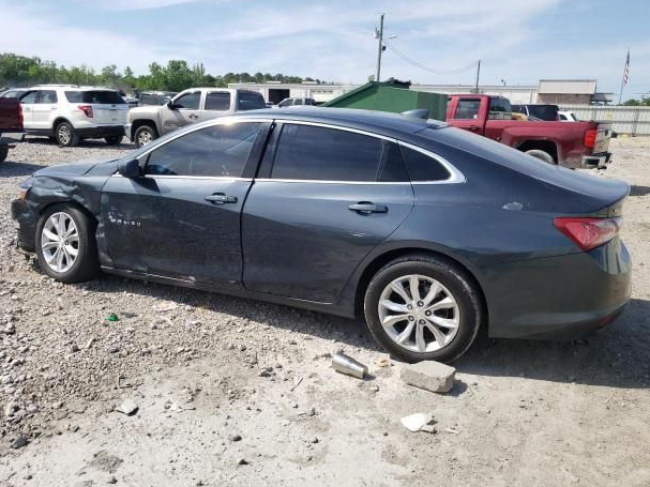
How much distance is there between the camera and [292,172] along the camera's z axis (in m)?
4.15

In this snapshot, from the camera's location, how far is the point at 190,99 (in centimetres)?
1621

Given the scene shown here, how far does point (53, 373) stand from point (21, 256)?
270 cm

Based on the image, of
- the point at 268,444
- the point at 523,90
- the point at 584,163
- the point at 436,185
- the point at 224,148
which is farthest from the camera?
the point at 523,90

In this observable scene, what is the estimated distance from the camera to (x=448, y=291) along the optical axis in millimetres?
3622

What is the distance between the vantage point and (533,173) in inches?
147

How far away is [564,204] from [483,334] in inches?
39.1

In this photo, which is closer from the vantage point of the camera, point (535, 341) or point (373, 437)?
point (373, 437)

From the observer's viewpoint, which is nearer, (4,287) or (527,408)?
(527,408)

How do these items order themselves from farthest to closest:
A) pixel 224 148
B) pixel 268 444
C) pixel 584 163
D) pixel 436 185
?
1. pixel 584 163
2. pixel 224 148
3. pixel 436 185
4. pixel 268 444

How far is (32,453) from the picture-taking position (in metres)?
2.82

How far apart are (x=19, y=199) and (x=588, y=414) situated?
497 cm

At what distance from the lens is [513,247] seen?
11.4 ft

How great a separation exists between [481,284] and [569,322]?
23.1 inches

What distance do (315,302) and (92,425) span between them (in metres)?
1.68

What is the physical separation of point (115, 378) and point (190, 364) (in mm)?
477

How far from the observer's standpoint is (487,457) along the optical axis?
289cm

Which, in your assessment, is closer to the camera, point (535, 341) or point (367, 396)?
point (367, 396)

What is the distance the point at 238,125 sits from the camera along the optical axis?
4.41 metres

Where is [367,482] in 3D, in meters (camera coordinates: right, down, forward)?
(0.20, 1.14, 2.69)

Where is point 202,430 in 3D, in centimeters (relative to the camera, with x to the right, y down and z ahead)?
(-66, 101, 305)

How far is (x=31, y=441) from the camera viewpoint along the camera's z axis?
9.54 ft

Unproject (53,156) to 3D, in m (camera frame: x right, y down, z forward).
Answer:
(-7.06, -2.25, 14.64)
